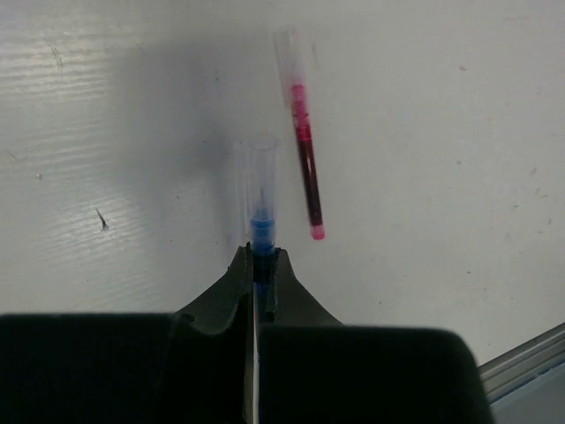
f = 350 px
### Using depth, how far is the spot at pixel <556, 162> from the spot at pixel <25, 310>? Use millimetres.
approximately 465 millimeters

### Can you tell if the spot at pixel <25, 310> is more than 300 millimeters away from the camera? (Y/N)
N

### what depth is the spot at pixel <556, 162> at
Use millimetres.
approximately 342 millimeters

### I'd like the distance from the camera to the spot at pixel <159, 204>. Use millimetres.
approximately 213 millimeters

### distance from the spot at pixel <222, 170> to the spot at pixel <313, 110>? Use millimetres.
approximately 72 millimeters

